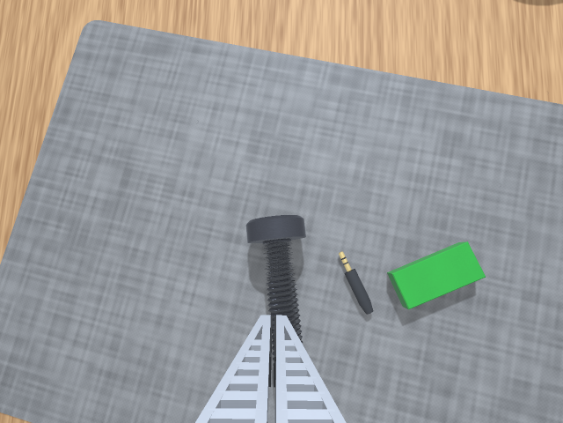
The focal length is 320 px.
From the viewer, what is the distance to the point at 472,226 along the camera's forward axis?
0.710 ft

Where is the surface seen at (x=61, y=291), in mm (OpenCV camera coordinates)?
(-159, 58, 229)

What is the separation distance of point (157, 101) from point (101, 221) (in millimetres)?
100

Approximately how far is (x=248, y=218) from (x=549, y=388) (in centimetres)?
22.1

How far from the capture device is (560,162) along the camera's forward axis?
0.22 m

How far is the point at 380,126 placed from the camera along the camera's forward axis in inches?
9.08

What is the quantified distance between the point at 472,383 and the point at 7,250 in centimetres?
33.8

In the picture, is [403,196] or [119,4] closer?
[403,196]

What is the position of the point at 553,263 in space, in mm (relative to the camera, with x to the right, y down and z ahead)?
(180, 35, 210)

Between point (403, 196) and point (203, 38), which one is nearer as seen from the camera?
point (403, 196)

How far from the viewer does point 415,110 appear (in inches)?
9.08

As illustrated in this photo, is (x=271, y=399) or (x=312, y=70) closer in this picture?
(x=271, y=399)

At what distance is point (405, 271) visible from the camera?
7.95 inches

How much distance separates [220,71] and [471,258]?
22.1 centimetres

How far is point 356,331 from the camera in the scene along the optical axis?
0.21m

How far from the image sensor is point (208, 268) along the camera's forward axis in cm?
22.4

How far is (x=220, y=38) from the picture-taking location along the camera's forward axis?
0.823 ft

